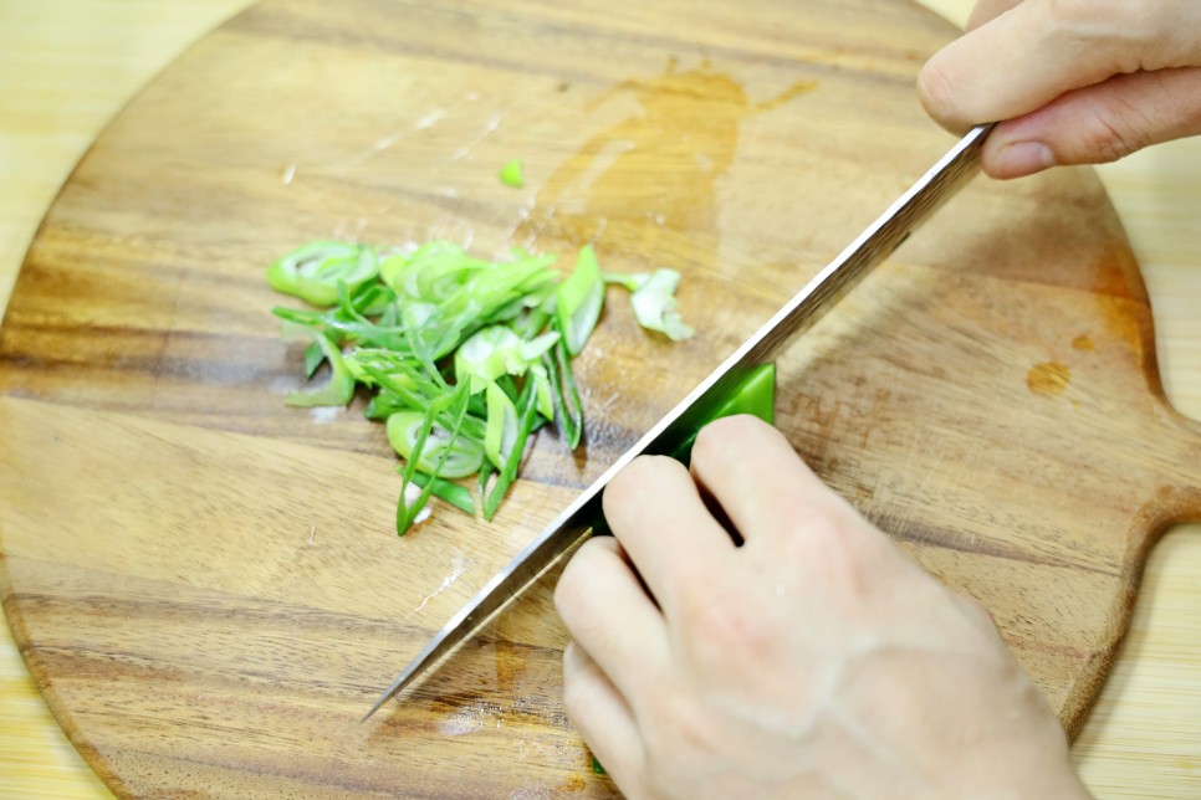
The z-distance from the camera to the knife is 13.3 inches.
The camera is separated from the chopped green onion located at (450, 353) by 14.9 inches.
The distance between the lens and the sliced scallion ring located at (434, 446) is 14.4 inches.
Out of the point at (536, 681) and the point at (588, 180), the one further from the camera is the point at (588, 180).
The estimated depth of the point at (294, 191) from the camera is 15.7 inches.
